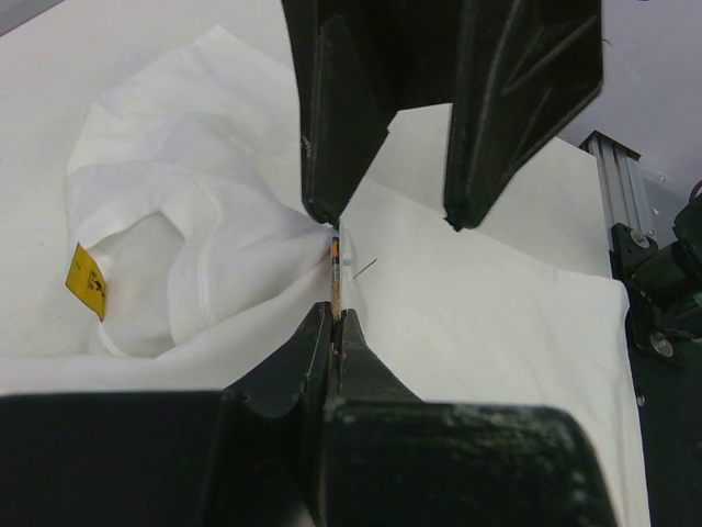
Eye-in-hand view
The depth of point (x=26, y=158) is 34.5 cm.
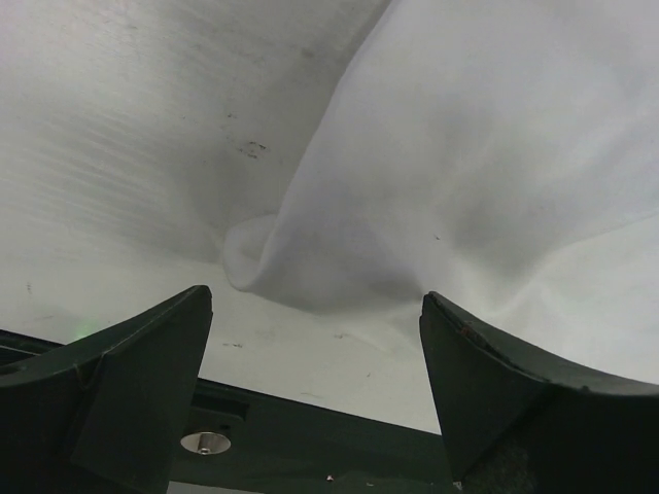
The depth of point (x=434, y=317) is 12.6 cm.
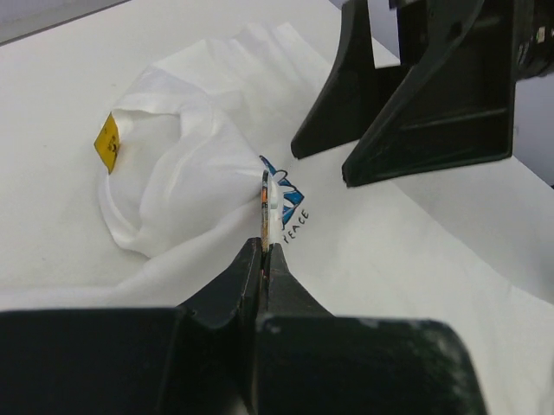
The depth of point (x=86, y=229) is 27.9 cm.
